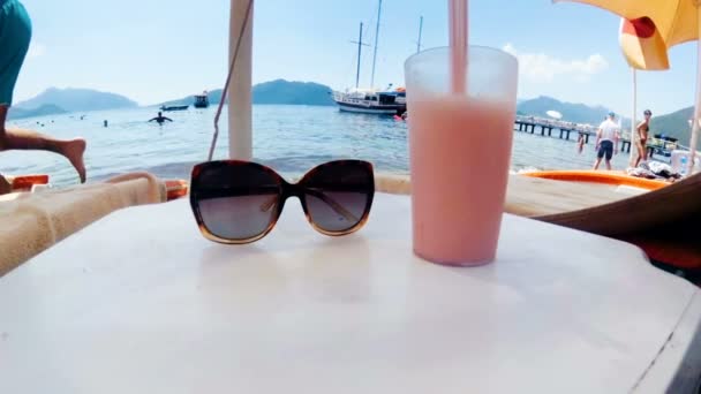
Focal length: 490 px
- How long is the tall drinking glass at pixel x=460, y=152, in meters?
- 0.139 meters
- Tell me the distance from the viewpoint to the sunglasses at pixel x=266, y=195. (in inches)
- 15.2 inches
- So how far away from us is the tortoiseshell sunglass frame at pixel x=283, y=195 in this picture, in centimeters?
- 39.1 centimeters
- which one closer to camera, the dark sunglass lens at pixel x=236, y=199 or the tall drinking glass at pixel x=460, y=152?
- the tall drinking glass
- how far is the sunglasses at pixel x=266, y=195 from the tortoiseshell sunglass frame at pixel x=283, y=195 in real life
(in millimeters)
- 13 millimeters
